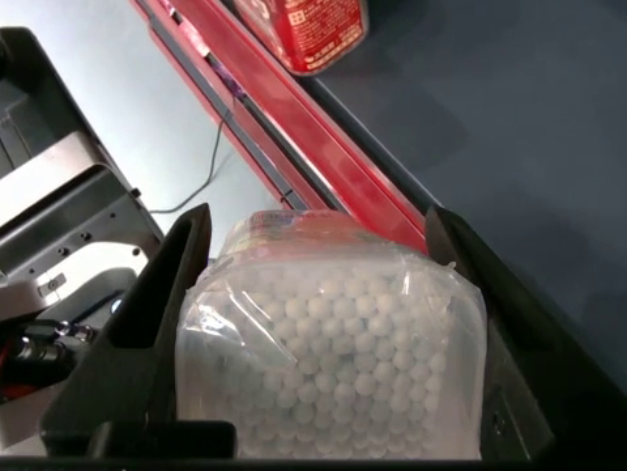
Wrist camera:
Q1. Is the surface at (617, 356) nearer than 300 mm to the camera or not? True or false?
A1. true

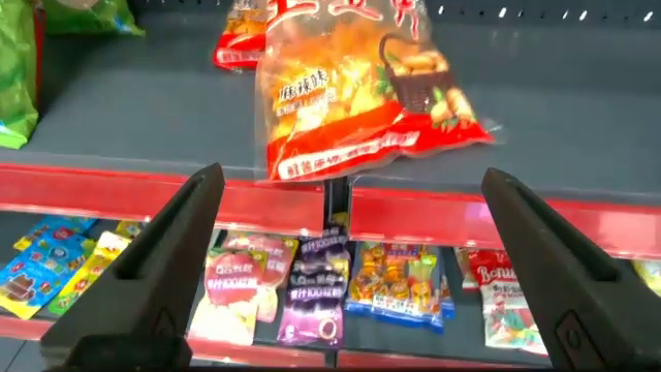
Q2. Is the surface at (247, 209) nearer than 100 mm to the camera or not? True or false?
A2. false

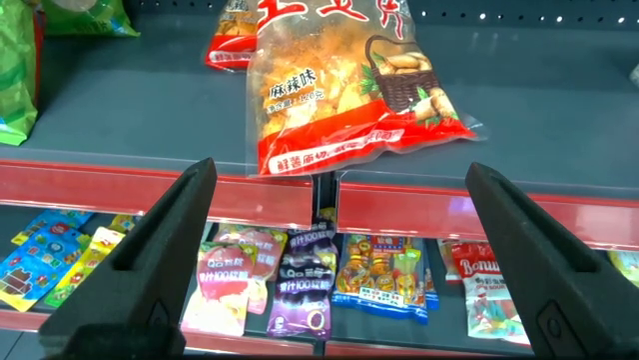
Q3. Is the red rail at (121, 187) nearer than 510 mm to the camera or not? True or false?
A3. true

